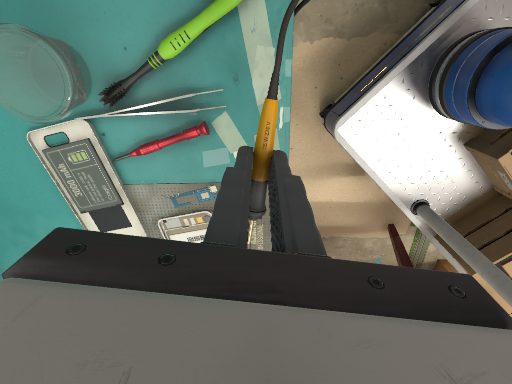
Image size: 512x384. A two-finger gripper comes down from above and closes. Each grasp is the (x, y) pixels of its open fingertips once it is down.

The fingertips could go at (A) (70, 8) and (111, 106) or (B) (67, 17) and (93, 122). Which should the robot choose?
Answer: B

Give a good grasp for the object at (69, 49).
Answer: [[47, 16], [95, 111]]

